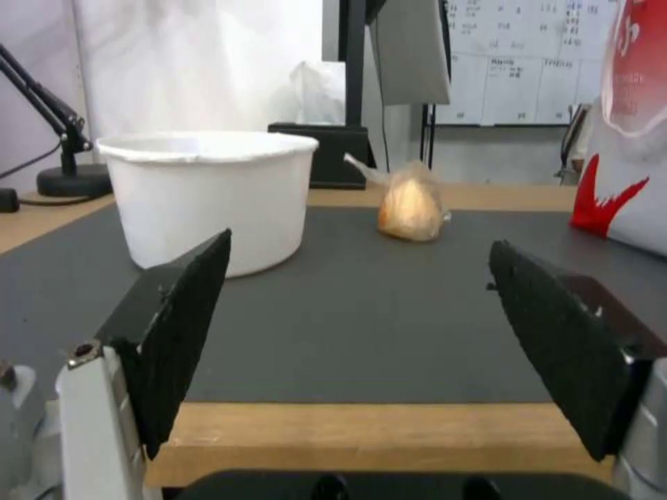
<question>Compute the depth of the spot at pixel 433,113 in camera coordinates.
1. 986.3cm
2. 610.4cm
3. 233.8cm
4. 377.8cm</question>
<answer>3. 233.8cm</answer>
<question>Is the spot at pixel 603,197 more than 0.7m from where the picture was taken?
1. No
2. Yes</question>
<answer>1. No</answer>
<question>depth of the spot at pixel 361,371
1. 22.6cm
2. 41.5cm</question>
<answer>1. 22.6cm</answer>
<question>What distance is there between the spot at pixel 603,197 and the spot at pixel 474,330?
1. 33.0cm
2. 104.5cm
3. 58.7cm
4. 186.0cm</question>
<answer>1. 33.0cm</answer>
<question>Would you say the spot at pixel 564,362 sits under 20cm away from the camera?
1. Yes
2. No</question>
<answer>1. Yes</answer>
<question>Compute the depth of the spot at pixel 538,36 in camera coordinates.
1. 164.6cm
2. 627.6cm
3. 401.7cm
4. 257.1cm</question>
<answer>4. 257.1cm</answer>
